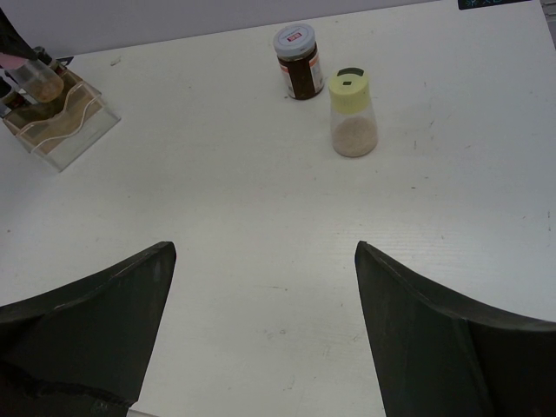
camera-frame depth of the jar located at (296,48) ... 0.476 meters
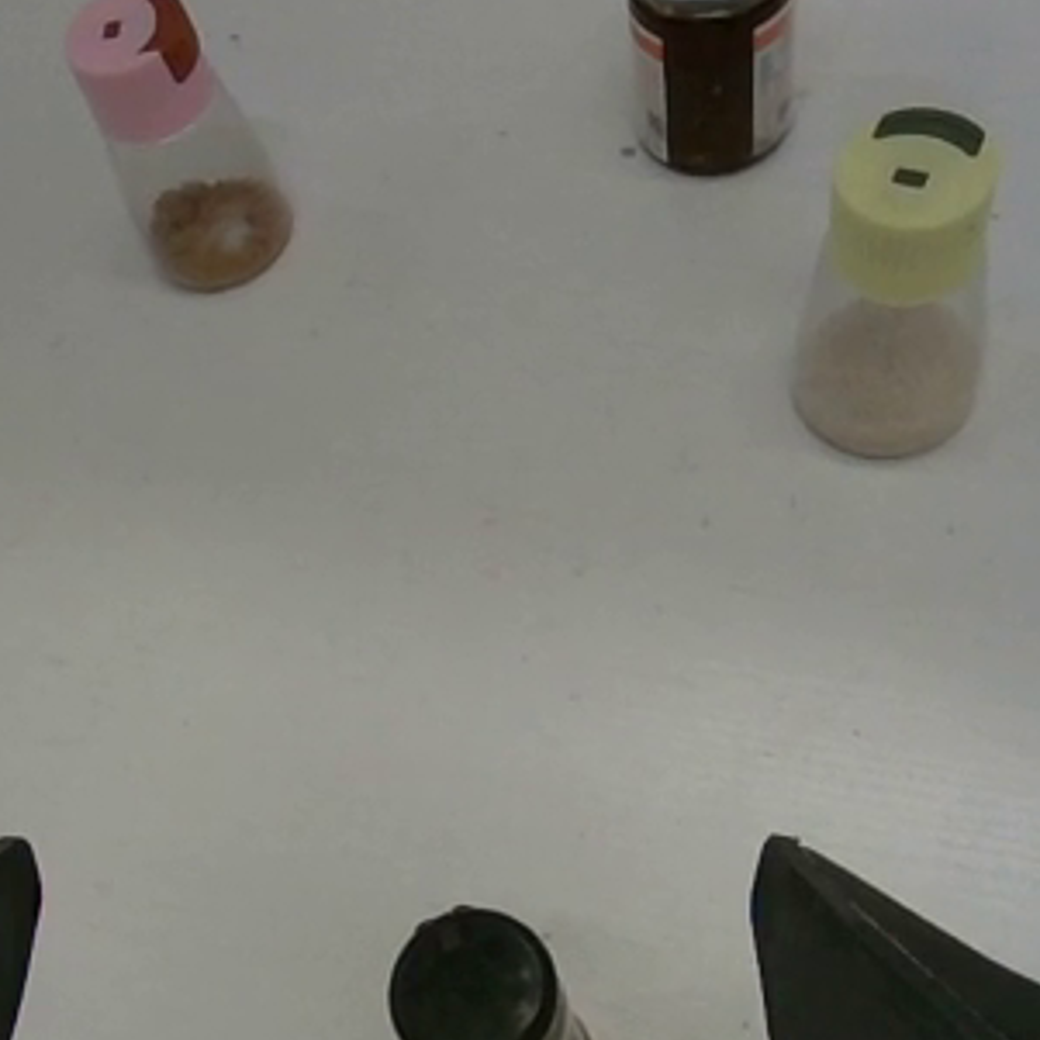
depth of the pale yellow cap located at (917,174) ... 0.388 meters
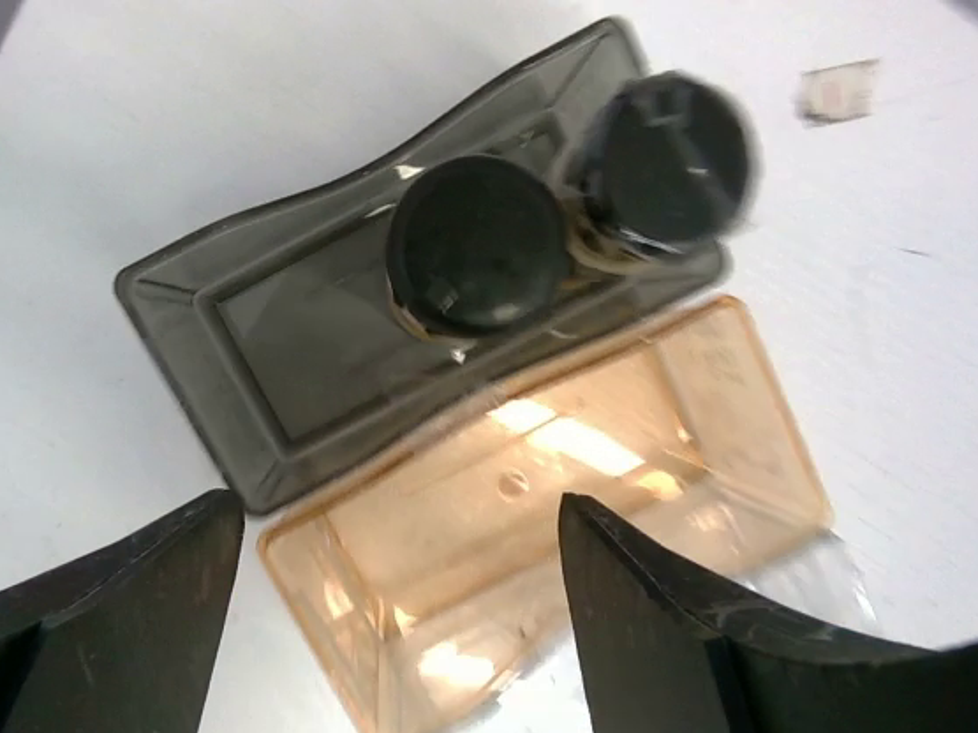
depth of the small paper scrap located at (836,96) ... 0.261 meters
